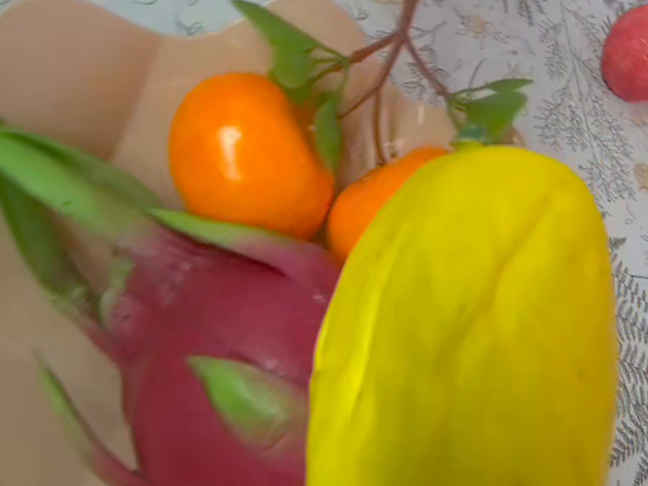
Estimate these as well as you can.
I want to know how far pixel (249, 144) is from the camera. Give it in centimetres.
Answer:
About 19.7 centimetres
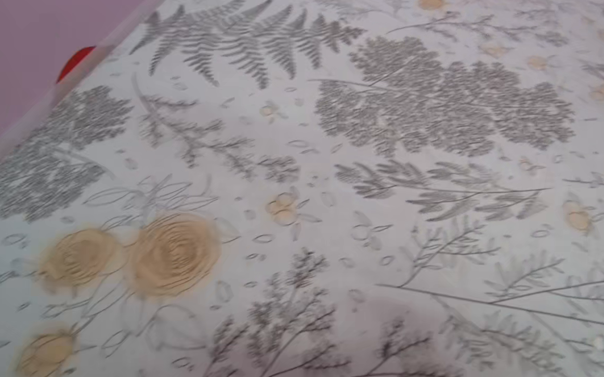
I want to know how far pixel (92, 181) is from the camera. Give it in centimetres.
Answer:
About 20.0 centimetres
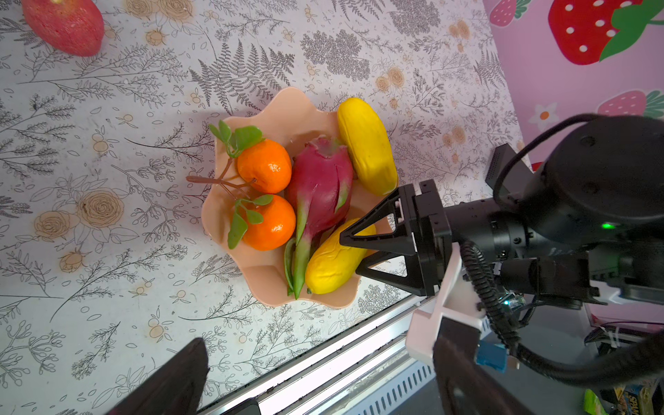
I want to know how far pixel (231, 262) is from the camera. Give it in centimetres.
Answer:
About 29.5 centimetres
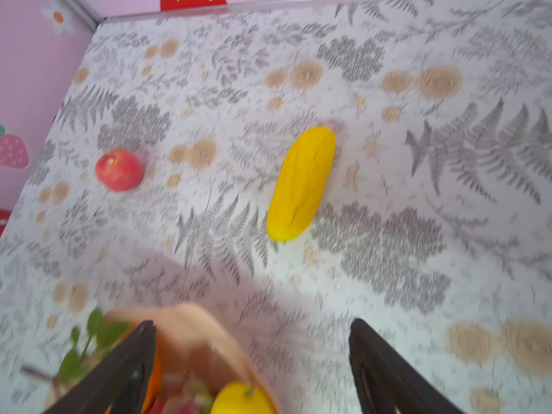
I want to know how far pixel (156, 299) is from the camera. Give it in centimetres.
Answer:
About 28.3 centimetres
